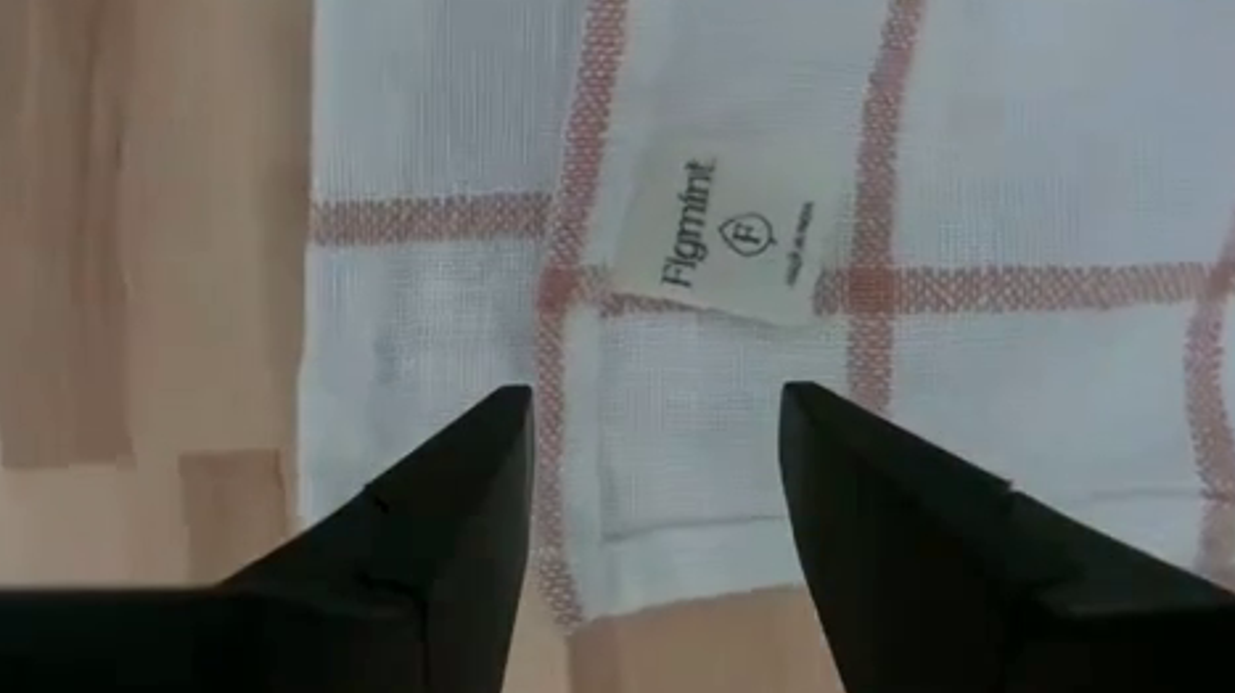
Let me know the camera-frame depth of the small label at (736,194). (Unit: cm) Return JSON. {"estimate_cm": 13.4}
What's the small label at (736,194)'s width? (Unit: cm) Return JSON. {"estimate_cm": 3.1}
